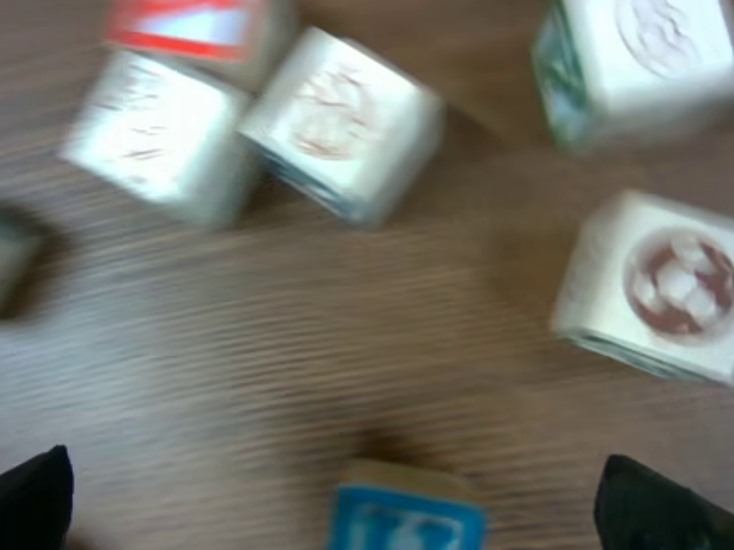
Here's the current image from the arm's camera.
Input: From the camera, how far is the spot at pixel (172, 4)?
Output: 12.8 cm, roughly.
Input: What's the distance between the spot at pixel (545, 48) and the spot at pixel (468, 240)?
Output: The distance is about 5.2 cm.
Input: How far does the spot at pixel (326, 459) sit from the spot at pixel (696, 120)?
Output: Just about 12.7 cm.
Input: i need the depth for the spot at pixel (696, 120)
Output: It's 14.2 cm away.
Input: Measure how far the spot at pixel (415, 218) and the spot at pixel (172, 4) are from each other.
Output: Roughly 7.9 cm.
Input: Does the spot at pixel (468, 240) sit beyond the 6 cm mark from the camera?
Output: yes
